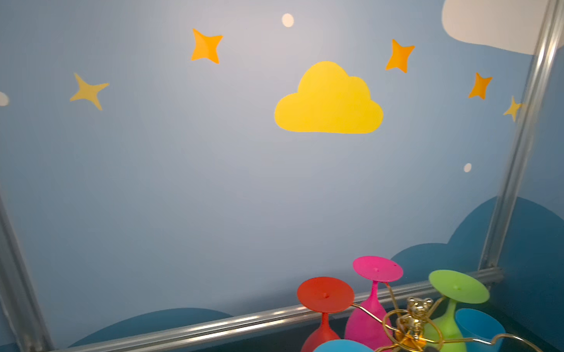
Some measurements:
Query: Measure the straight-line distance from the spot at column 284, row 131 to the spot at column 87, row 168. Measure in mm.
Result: about 351 mm
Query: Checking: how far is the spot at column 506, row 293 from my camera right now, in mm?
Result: about 718 mm
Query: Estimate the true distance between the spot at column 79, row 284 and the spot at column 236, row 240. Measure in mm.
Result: about 301 mm
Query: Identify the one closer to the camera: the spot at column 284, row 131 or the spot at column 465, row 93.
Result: the spot at column 284, row 131
